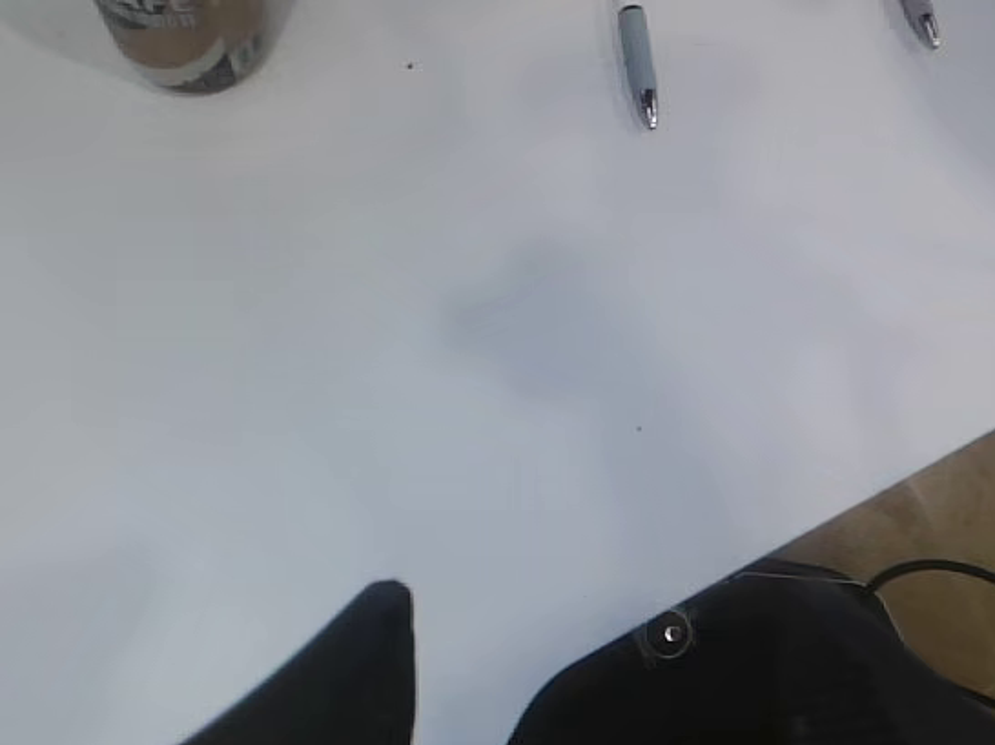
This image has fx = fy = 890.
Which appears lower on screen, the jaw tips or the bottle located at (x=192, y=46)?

The jaw tips.

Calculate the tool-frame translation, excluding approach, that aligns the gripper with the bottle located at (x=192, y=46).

Left: 0.144 m; up: 0.077 m.

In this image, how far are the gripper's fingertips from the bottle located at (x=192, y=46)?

0.294 m.

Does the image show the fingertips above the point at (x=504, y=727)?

Yes.

